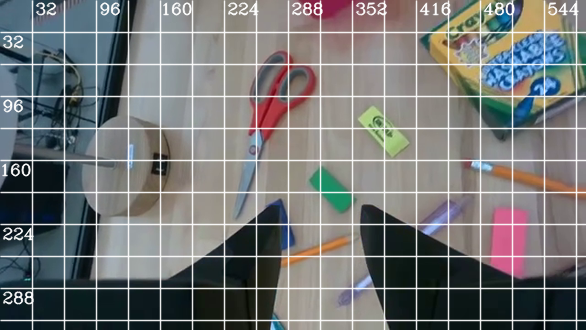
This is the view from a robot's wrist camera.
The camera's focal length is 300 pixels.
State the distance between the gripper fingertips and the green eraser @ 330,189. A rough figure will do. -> 17 centimetres in a straight line.
